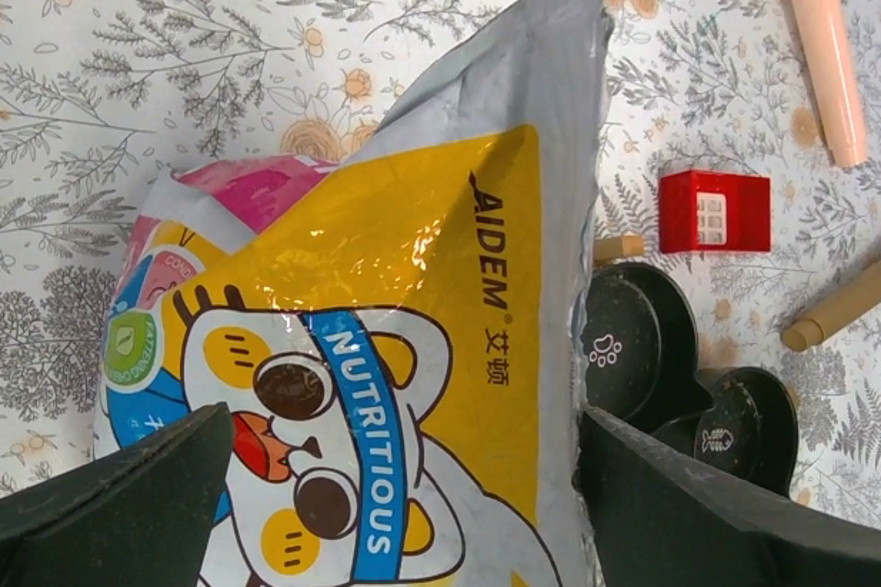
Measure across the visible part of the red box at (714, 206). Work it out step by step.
Actual span ≈ 6.9 cm
Opposite edges: (714, 173), (714, 250)
Apparent span = 250 − 173 = 77 px
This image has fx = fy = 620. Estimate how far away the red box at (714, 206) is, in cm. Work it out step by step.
Distance = focal length × actual span ÷ apparent span = 620 × 6.9 ÷ 77 = 55.6 cm
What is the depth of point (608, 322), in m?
0.460
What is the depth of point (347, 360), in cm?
19.1
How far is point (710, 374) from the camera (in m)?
0.498
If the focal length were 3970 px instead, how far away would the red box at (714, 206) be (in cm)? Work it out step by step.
Distance = focal length × actual span ÷ apparent span = 3970 × 6.9 ÷ 77 = 355.8 cm
